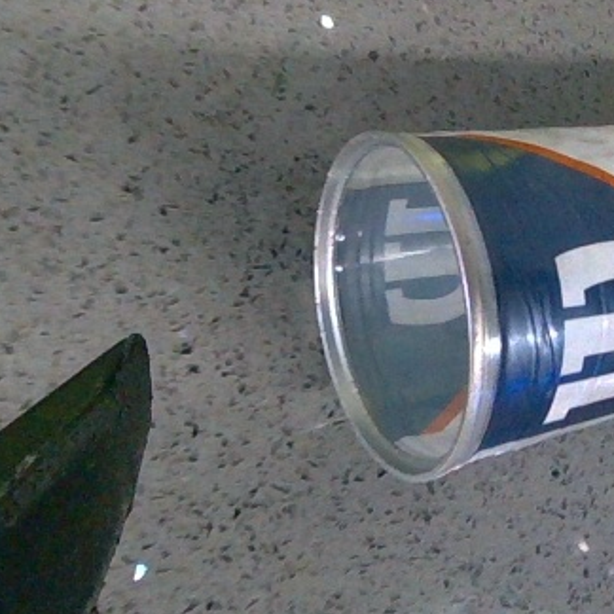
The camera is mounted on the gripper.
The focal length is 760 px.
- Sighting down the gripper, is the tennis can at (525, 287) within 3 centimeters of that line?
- Yep.
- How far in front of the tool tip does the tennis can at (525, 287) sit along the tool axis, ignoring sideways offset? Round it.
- Around 3 centimeters.
